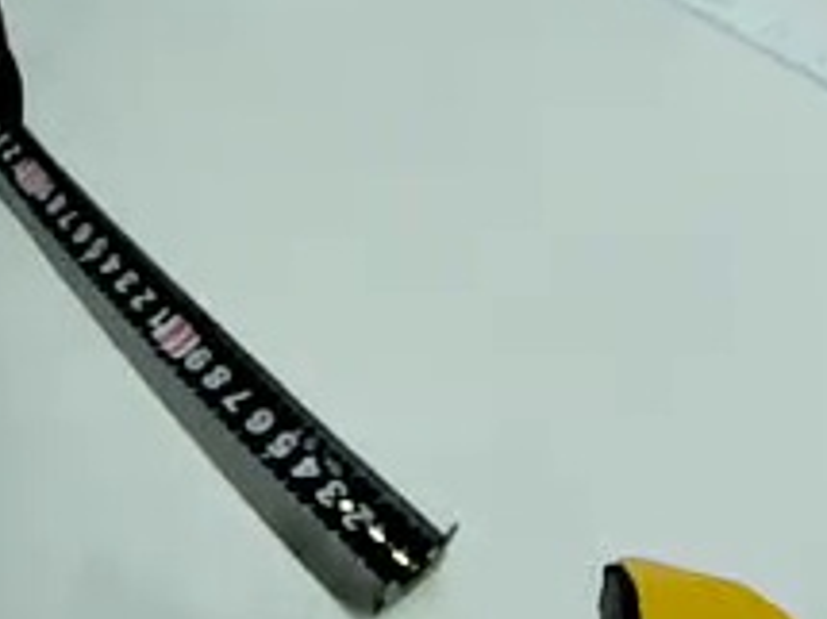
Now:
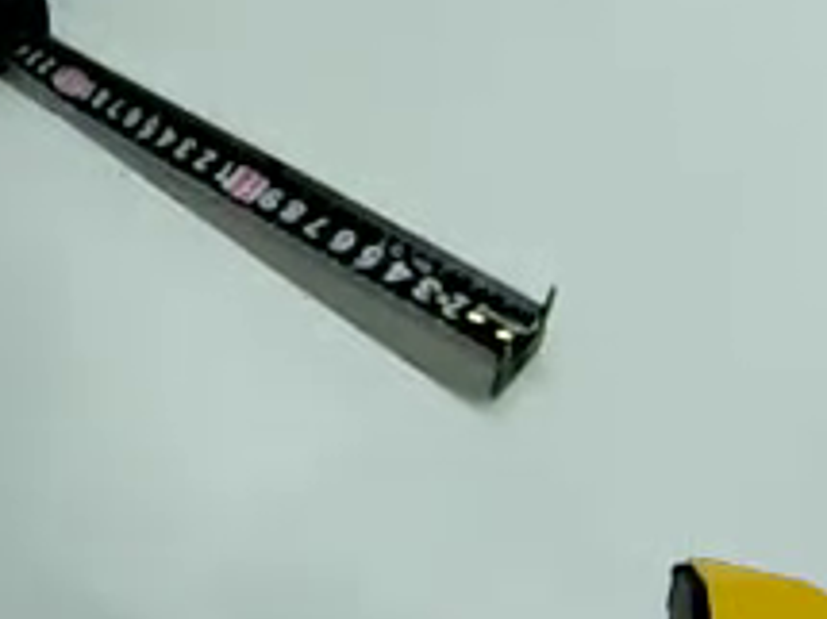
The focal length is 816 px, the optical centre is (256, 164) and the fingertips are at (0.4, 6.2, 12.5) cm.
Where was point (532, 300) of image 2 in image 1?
[434, 528]
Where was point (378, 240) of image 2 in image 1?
[295, 428]
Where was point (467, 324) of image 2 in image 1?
[364, 541]
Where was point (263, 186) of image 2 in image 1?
[193, 342]
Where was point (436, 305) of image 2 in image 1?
[337, 513]
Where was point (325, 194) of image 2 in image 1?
[251, 365]
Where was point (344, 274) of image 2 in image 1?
[252, 462]
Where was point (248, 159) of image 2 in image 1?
[183, 309]
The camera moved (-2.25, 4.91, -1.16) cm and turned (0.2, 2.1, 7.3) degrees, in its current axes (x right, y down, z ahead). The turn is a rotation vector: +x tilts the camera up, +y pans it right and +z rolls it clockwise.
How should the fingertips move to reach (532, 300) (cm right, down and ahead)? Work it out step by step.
In image 1: (434, 528)
Lens distortion: too large to triangulate
Depth: about 20.0 cm
Right of the camera: about 7.1 cm
Down from the camera: about 3.5 cm
Offset = (right, down, depth) - fingertips = (7.1, 3.5, 20.0) - (0.4, 6.2, 12.5) = (6.7, -2.7, 7.5) cm
Would closing now pinch that exact spot? no
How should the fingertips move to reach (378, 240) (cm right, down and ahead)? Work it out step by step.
In image 1: (295, 428)
Lens distortion: small
Corrected for the turn = (295, 428) rotated by (-0.2, -2.1, -7.3) degrees = (299, 425)
Parallax in y = 425 - 240 = 185 px
Pixels from centre = 425 - 164 = 261 px
Depth = (focal length * move down - pixels from centre * move ahead) / parallax = (816 * 4.91 - 261 * (-1.16)) / 185 = (4006.56 - (-302.76)) / 185 = 4309.32 / 185 = 23.3 cm
Right of the camera = (x - centre x) * depth / focal length = (378 - 256) * 23.3 / 816 = 3.5 cm
Down from the camera = (y - centre y) * depth / focal length = (240 - 164) * 23.3 / 816 = 2.2 cm
Offset = (right, down, depth) - fingertips = (3.5, 2.2, 23.3) - (0.4, 6.2, 12.5) = (3.1, -4.0, 10.8) cm
Would closing now pinch that exact spot? no
